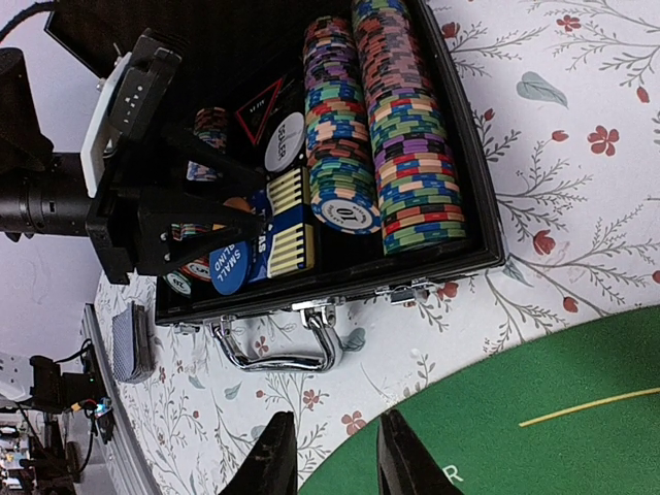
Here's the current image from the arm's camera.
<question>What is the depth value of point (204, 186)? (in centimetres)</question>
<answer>24.4 cm from the camera.</answer>
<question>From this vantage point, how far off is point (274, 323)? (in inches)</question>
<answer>It's about 9.5 in away.</answer>
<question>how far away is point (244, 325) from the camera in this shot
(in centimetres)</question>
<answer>Roughly 26.1 cm from the viewpoint.</answer>
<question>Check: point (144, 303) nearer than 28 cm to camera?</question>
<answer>Nope</answer>
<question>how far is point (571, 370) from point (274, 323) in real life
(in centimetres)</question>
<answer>Just about 18.7 cm.</answer>
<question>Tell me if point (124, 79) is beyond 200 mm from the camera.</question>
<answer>Nope</answer>
